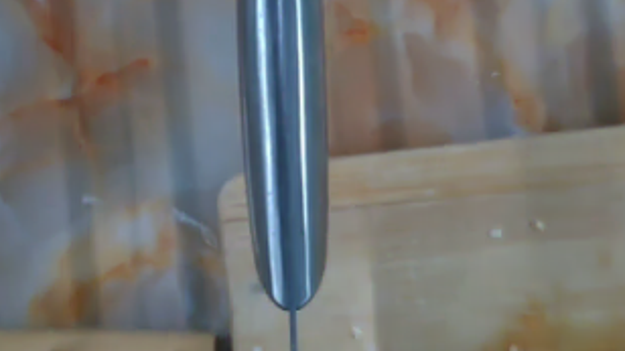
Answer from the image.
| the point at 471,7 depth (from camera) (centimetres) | 35 |
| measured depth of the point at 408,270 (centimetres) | 33 |
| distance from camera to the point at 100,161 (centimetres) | 35 |
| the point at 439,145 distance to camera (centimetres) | 35 |
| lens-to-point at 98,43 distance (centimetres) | 35 |
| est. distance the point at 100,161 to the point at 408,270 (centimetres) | 12 |
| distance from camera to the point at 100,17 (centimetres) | 35 |
